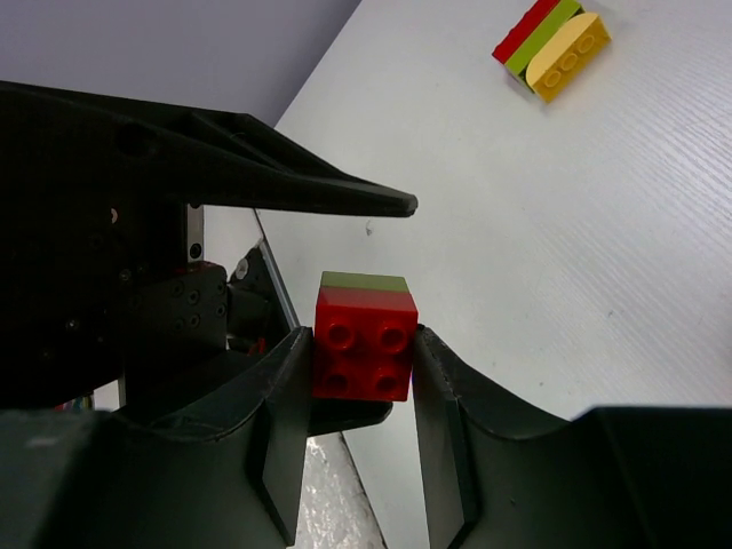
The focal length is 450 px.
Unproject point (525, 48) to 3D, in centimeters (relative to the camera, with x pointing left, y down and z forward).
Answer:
(-13.1, -17.9, 35.6)

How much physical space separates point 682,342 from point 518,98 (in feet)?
0.765

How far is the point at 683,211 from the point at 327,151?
0.390 meters

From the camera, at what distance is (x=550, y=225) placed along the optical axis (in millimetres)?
344

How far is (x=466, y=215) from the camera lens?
15.73 inches

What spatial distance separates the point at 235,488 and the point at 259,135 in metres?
0.128

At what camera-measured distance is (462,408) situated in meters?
0.078

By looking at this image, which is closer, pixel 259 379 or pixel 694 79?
pixel 259 379

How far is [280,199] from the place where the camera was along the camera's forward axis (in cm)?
12.5

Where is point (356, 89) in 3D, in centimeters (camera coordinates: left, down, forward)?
(0.7, -22.5, 55.2)

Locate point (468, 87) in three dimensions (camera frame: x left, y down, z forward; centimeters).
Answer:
(-10.2, -17.7, 42.9)

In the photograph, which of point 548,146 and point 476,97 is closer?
point 548,146

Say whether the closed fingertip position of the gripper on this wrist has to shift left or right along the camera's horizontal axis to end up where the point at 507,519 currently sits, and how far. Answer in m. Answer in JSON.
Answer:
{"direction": "right", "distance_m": 0.018}

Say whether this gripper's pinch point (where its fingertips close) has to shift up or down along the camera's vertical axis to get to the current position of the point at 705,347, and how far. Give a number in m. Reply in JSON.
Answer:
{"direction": "down", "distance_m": 0.023}

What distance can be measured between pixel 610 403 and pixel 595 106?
217 mm

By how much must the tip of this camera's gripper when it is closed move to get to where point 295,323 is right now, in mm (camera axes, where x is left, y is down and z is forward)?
(78, 39, 382)

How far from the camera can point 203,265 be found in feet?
0.586

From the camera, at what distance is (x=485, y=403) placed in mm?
82

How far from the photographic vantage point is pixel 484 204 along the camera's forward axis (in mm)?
389

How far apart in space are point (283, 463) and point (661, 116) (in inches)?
13.39

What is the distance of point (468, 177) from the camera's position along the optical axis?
16.00 inches

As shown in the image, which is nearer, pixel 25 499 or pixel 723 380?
pixel 25 499

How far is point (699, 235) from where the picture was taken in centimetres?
27.6

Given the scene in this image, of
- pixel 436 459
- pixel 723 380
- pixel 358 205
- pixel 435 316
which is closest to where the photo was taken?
pixel 436 459

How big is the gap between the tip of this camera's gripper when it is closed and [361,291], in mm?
15

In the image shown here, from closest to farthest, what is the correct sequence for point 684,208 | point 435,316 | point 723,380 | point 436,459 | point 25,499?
point 25,499 < point 436,459 < point 723,380 < point 684,208 < point 435,316

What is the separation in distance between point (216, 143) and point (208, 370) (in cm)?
8.6
